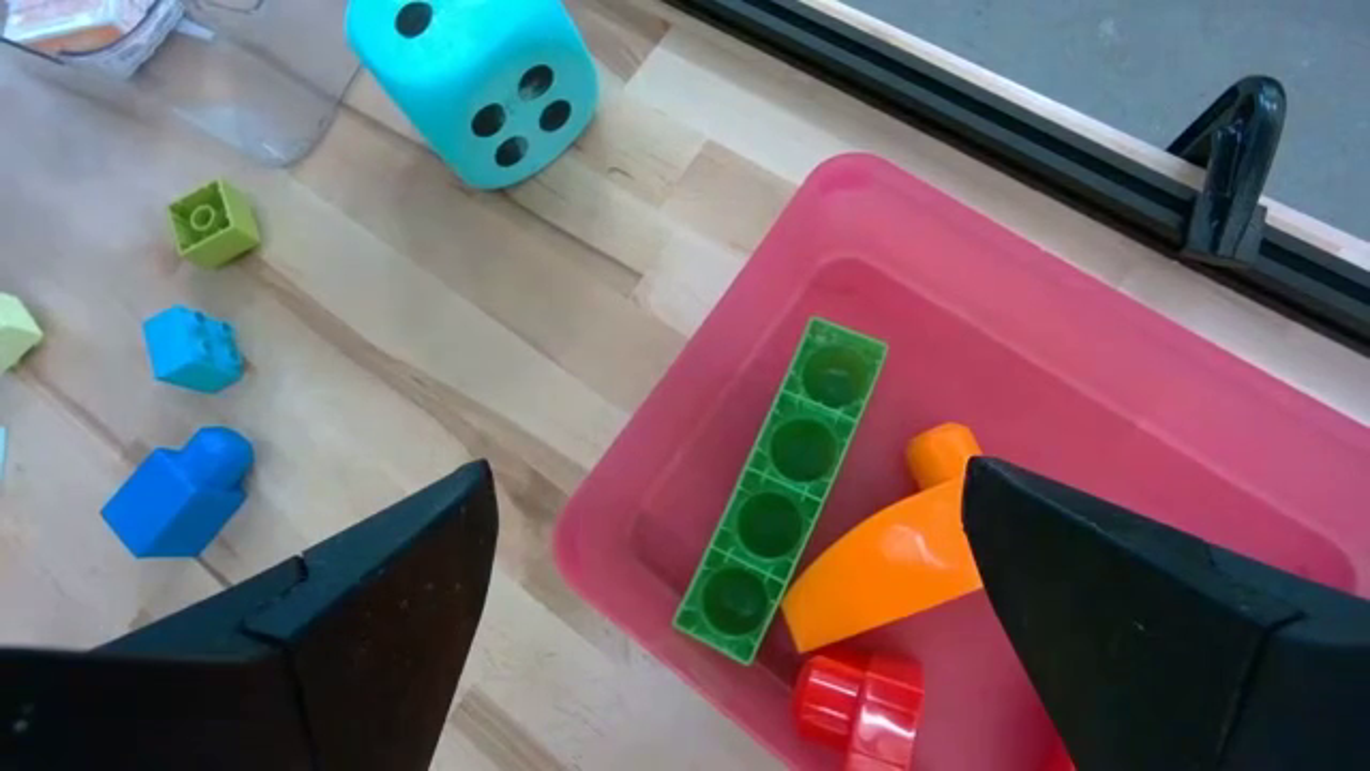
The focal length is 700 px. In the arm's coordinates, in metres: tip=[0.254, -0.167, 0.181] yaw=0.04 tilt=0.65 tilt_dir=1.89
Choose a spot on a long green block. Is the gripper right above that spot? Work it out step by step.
Long green block: at (743, 575)
Spot straight below the gripper: (796, 539)
Error right in the image: about -0.020 m
Error up in the image: about -0.012 m
Image right, in the arm's axes = (cos(yaw), sin(yaw)) = (cos(0.04), sin(0.04)) = (0.999, 0.040)
Image up, in the arm's axes = (-sin(yaw), cos(yaw)) = (-0.040, 0.999)
Move = error right * image right + error up * image up = -0.020 * (0.999, 0.040) + (-0.012) * (-0.040, 0.999) = (-0.019, -0.013) m
Target = tip + move = (0.254, -0.167) + (-0.019, -0.013) = (0.235, -0.180) m
Distance to move = sqrt((-0.019)^2 + (-0.013)^2) = 0.023 m
Lined up (within 0.02 m)? 0.023 >= 0.02, so no
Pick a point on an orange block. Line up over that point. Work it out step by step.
Orange block: at (895, 568)
Spot straight below the gripper: (796, 539)
Error right in the image: about 0.035 m
Error up in the image: about -0.009 m
Image right, in the arm's axes = (cos(yaw), sin(yaw)) = (cos(0.04), sin(0.04)) = (0.999, 0.040)
Image up, in the arm's axes = (-sin(yaw), cos(yaw)) = (-0.040, 0.999)
Move = error right * image right + error up * image up = 0.035 * (0.999, 0.040) + (-0.009) * (-0.040, 0.999) = (0.035, -0.008) m
Target = tip + move = (0.254, -0.167) + (0.035, -0.008) = (0.289, -0.175) m
Distance to move = sqrt(0.035^2 + (-0.008)^2) = 0.036 m
Lined up already (within 0.02 m)? 0.036 >= 0.02, so no
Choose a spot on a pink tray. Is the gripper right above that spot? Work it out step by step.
Pink tray: at (1097, 395)
Spot straight below the gripper: (796, 539)
Error right in the image: about 0.122 m
Error up in the image: about 0.059 m
Image right, in the arm's axes = (cos(yaw), sin(yaw)) = (cos(0.04), sin(0.04)) = (0.999, 0.040)
Image up, in the arm's axes = (-sin(yaw), cos(yaw)) = (-0.040, 0.999)
Move = error right * image right + error up * image up = 0.122 * (0.999, 0.040) + 0.059 * (-0.040, 0.999) = (0.120, 0.064) m
Target = tip + move = (0.254, -0.167) + (0.120, 0.064) = (0.374, -0.103) m
Distance to move = sqrt(0.120^2 + 0.064^2) = 0.136 m
Lined up (within 0.02 m)? 0.136 >= 0.02, so no
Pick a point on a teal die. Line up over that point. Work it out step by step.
Teal die: at (482, 65)
Spot straight below the gripper: (796, 539)
Error right in the image: about -0.113 m
Error up in the image: about 0.182 m
Image right, in the arm's axes = (cos(yaw), sin(yaw)) = (cos(0.04), sin(0.04)) = (0.999, 0.040)
Image up, in the arm's axes = (-sin(yaw), cos(yaw)) = (-0.040, 0.999)
Move = error right * image right + error up * image up = -0.113 * (0.999, 0.040) + 0.182 * (-0.040, 0.999) = (-0.120, 0.177) m
Target = tip + move = (0.254, -0.167) + (-0.120, 0.177) = (0.134, 0.010) m
Distance to move = sqrt((-0.120)^2 + 0.177^2) = 0.214 m
Lined up already (within 0.02 m)? 0.214 >= 0.02, so no
